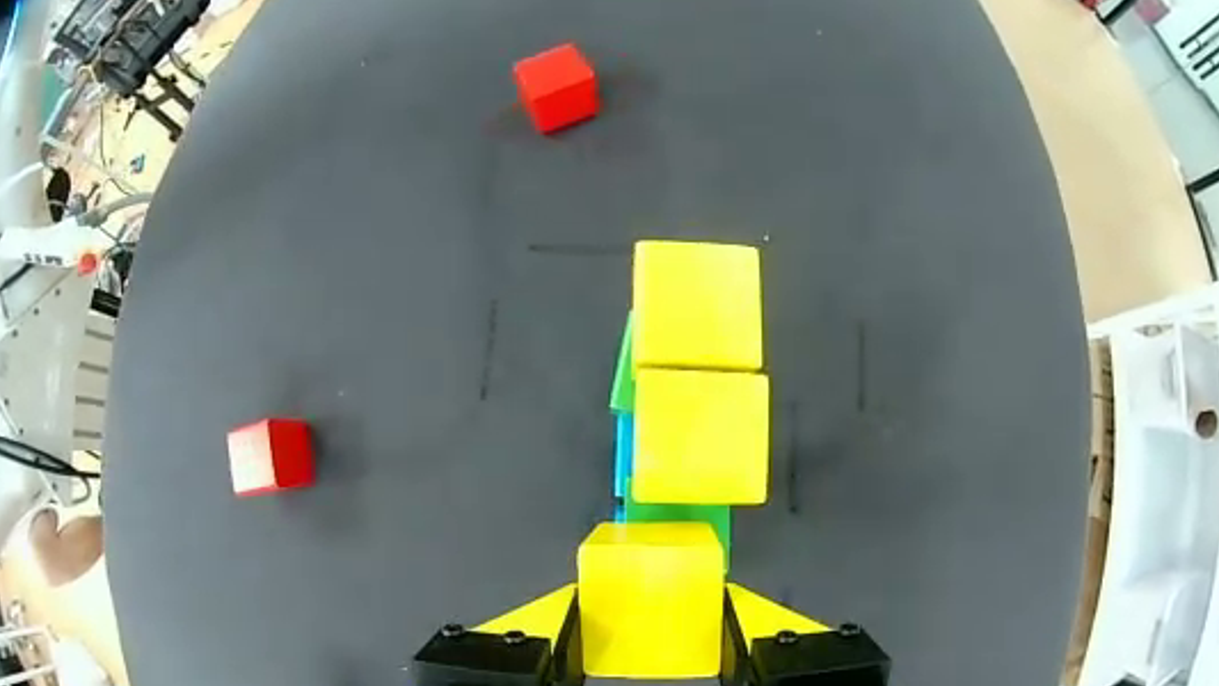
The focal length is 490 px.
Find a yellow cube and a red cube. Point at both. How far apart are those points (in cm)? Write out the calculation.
Yellow cube: at (696, 289), depth ≈ 11.0 cm
Red cube: at (554, 78), depth ≈ 17.6 cm
Difference across the image ≈ 13.6 cm
Depth difference = 17.6 − 11.0 = 6.6 cm
Straight-line distance = √(difference across the image² + depth difference²) = √(13.6² + 6.6²) = 15.1 cm
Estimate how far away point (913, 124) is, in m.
0.222
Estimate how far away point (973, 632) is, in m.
0.200
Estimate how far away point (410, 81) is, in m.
0.199
